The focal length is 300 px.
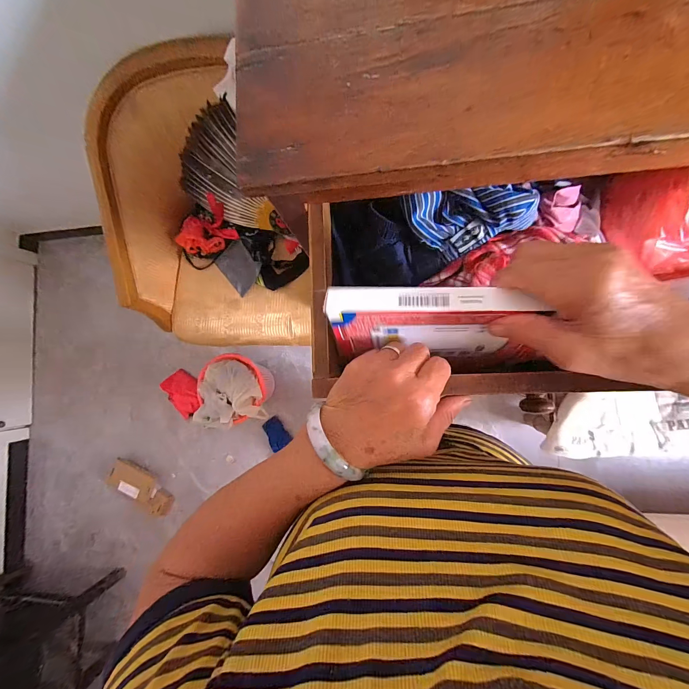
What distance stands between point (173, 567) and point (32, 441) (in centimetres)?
195.9

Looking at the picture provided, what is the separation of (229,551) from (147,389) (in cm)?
155.3

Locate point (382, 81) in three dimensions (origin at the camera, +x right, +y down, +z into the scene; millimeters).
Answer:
(28, -194, 225)

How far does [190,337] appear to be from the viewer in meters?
0.982

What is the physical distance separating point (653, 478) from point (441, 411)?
145.7 centimetres

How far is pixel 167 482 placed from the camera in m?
1.426

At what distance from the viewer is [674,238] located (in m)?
0.267

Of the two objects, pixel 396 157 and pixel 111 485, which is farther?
pixel 111 485

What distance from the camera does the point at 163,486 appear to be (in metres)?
1.409

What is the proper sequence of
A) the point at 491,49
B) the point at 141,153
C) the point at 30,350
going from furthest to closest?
the point at 30,350 > the point at 141,153 > the point at 491,49

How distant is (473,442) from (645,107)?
12.67 inches

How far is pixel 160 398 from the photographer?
1.522 metres

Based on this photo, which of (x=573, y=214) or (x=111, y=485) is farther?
(x=111, y=485)

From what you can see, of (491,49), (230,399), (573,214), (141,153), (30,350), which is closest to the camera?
(491,49)

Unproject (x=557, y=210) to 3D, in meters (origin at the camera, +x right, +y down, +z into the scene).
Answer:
(0.197, -0.125, 0.283)

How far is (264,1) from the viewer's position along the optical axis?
23.7cm

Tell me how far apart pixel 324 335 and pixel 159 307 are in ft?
2.913

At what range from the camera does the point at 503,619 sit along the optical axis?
167mm

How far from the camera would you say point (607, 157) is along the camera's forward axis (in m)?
0.211

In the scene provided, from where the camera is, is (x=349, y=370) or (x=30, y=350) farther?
(x=30, y=350)

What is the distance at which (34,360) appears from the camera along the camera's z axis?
1606 mm

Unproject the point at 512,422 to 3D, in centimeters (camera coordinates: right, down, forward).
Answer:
(67.3, 31.1, 122.3)

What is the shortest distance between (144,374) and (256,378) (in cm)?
77.5
